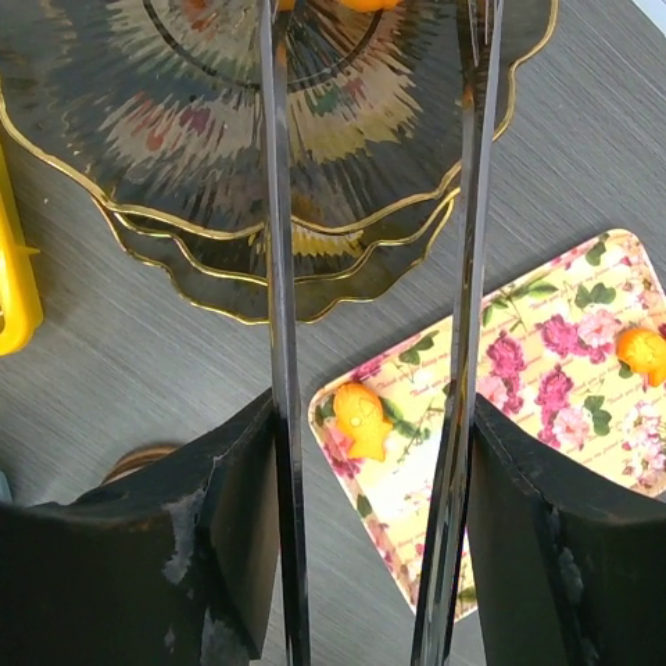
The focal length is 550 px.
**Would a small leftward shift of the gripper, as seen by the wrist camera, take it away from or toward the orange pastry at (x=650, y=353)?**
away from

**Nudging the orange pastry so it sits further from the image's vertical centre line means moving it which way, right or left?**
right

